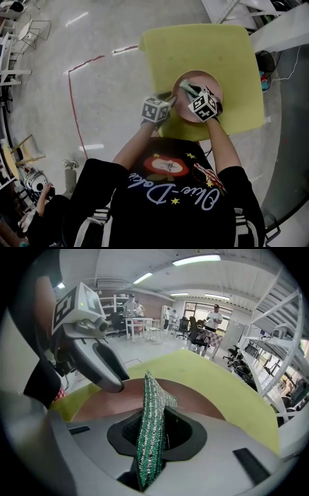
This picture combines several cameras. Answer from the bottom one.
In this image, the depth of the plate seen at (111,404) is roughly 117 mm.
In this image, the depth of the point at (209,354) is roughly 2294 mm.
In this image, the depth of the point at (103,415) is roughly 103 mm.
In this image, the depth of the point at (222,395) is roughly 166 mm.
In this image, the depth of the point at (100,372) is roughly 81 mm.
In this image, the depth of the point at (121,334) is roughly 3214 mm.
